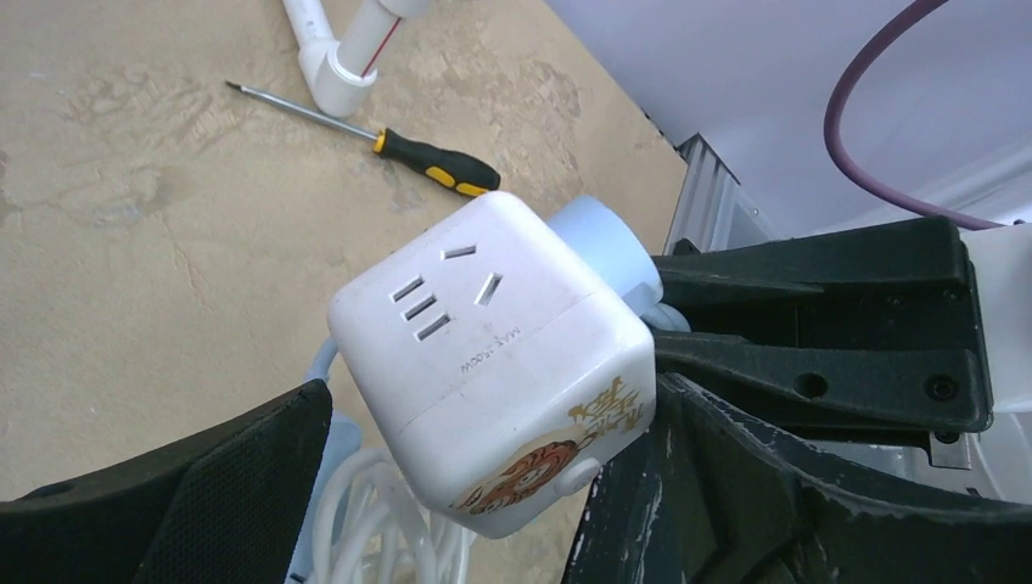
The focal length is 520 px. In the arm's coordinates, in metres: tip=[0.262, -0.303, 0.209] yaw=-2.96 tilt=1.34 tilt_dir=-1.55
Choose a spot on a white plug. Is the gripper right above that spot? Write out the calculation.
White plug: at (495, 343)
Spot straight below the gripper: (310, 463)
Error right in the picture ≈ -0.024 m, after correcting for the viewing angle (in raw pixels, the point is right of the landing spot)
Error up in the picture ≈ -0.006 m, after correcting for the viewing angle (in raw pixels, the point is above the landing spot)
Picture right, in the arm's axes = (cos(yaw), sin(yaw)) = (cos(-2.96), sin(-2.96)) = (-0.984, -0.181)
Picture up, in the arm's axes = (-sin(yaw), cos(yaw)) = (0.181, -0.984)
Move = error right × picture right + error up × picture up = -0.024 × (-0.984, -0.181) + (-0.006) × (0.181, -0.984) = (0.023, 0.010) m
New position = tip + move = (0.262, -0.303) + (0.023, 0.010) = (0.285, -0.293) m
Length of the move = √(0.023² + 0.010²) = 0.025 m
Lined up (within 0.02 m)? 0.025 ≥ 0.02, so no
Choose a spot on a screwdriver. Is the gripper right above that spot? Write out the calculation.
Screwdriver: at (456, 170)
Spot straight below the gripper: (310, 463)
Error right in the picture ≈ 0.064 m
Error up in the picture ≈ 0.217 m
Picture right, in the arm's axes = (cos(yaw), sin(yaw)) = (cos(-2.96), sin(-2.96)) = (-0.984, -0.181)
Picture up, in the arm's axes = (-sin(yaw), cos(yaw)) = (0.181, -0.984)
Move = error right × picture right + error up × picture up = 0.064 × (-0.984, -0.181) + 0.217 × (0.181, -0.984) = (-0.024, -0.225) m
New position = tip + move = (0.262, -0.303) + (-0.024, -0.225) = (0.238, -0.528) m
Length of the move = √((-0.024)² + (-0.225)²) = 0.226 m
Lined up (within 0.02 m)? 0.226 ≥ 0.02, so no
